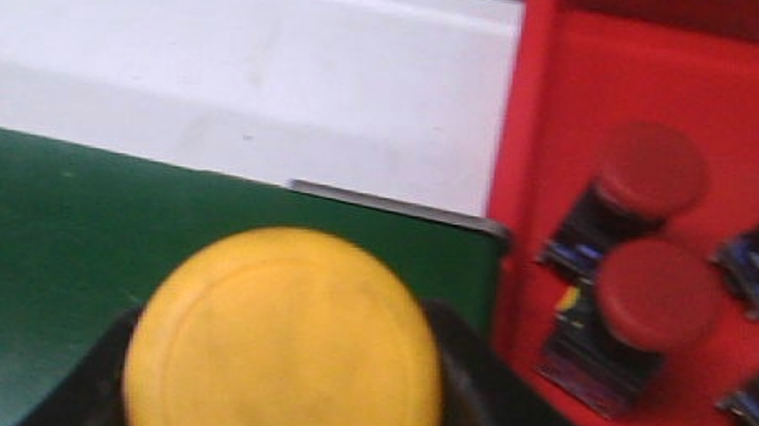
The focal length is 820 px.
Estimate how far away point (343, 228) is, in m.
0.276
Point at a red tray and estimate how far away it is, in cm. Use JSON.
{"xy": [699, 47], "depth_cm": 40.5}
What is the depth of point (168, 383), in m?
0.087
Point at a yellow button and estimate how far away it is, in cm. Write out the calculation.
Location: (285, 381)
Edges: (124, 395), (440, 395)
Apparent size = 440 - 124 = 316 px
Actual size ≈ 3.5 cm
Depth = focal length * actual size / apparent size = 820 * 3.5 / 316 = 9.1 cm
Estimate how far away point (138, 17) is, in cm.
42.1
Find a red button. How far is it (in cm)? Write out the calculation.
Location: (658, 293)
Edges: (601, 311), (713, 277)
Apparent size = sqrt((713 - 601)^2 + (311 - 277)^2) = 117 px
Actual size ≈ 3.7 cm
Depth = focal length * actual size / apparent size = 820 * 3.7 / 117 = 25.9 cm
